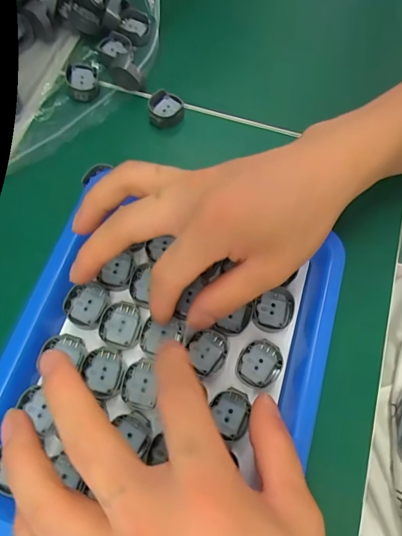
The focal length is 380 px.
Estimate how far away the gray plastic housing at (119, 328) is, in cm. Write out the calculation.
Endpoints: (121, 301), (121, 349)
Physical size ≈ 2.9 cm
Size in pixels = 349 - 301 = 48 px
Depth = focal length × physical size / size in pixels = 380 × 2.9 / 48 = 23.0 cm
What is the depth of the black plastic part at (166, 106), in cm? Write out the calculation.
Endpoints: (163, 89), (163, 129)
Physical size ≈ 3.1 cm
Size in pixels = 129 - 89 = 40 px
Depth = focal length × physical size / size in pixels = 380 × 3.1 / 40 = 29.4 cm
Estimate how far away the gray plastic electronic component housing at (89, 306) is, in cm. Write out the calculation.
Endpoints: (96, 283), (75, 324)
Physical size ≈ 3.0 cm
Size in pixels = √((96 - 75)² + (324 - 283)²) = 46 px
Depth = focal length × physical size / size in pixels = 380 × 3.0 / 46 = 24.8 cm
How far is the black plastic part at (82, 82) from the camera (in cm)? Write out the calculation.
Endpoints: (82, 63), (82, 102)
Physical size ≈ 3.1 cm
Size in pixels = 102 - 63 = 39 px
Depth = focal length × physical size / size in pixels = 380 × 3.1 / 39 = 30.2 cm
